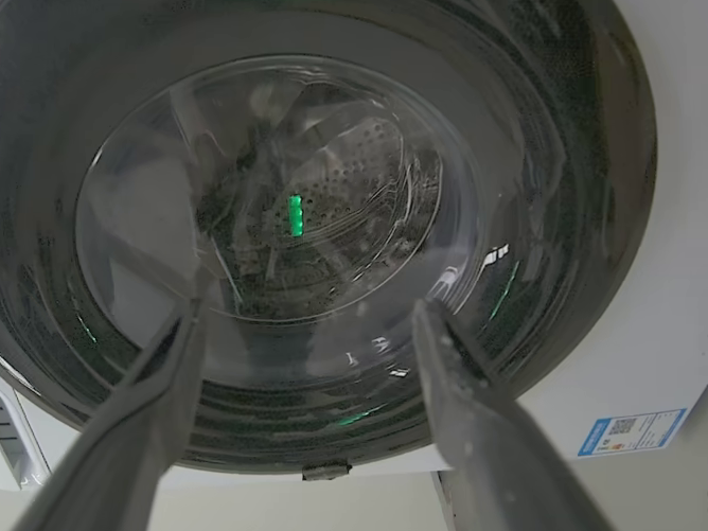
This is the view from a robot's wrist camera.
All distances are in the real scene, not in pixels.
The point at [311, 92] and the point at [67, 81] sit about 5.6 inches from each other.
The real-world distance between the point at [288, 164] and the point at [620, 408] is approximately 17.9 inches.
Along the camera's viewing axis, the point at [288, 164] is 15.3 inches out.
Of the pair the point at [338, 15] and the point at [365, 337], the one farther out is the point at [365, 337].
